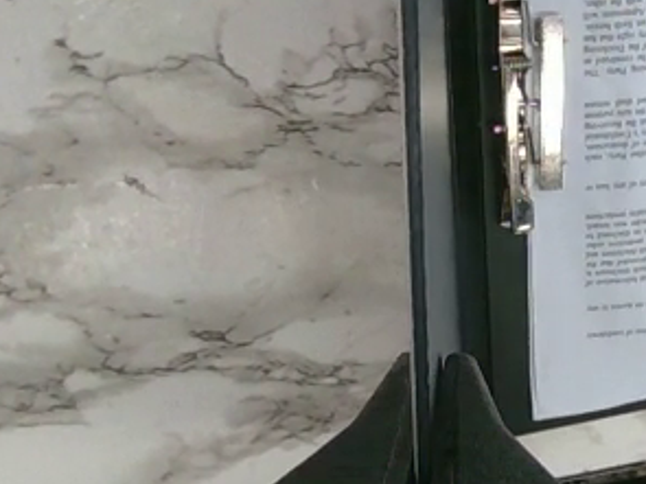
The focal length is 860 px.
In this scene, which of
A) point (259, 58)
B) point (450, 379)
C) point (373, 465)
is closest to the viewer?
point (373, 465)

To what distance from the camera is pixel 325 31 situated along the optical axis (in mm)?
324

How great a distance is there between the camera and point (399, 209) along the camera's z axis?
349mm

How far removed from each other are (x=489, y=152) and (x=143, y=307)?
14.9cm

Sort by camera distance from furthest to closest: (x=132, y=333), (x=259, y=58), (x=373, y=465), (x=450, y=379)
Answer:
(x=132, y=333), (x=259, y=58), (x=450, y=379), (x=373, y=465)

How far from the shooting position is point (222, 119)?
332 millimetres

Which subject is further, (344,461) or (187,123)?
(187,123)

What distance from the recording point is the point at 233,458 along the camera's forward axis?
0.380m

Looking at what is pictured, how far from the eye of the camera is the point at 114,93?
326 mm

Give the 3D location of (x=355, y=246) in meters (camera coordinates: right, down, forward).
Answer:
(0.014, 0.002, 0.352)

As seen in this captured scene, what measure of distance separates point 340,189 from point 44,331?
0.415 feet

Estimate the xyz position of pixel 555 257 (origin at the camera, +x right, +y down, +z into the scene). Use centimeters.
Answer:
(9.7, 0.6, 35.0)

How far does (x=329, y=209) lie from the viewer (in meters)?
0.346

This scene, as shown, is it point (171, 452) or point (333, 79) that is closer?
point (333, 79)

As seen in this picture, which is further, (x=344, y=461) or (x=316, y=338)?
(x=316, y=338)

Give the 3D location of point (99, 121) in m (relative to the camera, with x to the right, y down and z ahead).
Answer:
(-0.079, -0.043, 0.329)

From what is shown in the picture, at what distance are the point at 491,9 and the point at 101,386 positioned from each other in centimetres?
21.3

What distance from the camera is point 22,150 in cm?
33.1

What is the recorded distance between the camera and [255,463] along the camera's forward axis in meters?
0.381

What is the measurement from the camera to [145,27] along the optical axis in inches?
12.59

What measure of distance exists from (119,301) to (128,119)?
72 millimetres

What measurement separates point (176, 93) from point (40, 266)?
8.4cm

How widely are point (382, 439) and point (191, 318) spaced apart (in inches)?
10.33
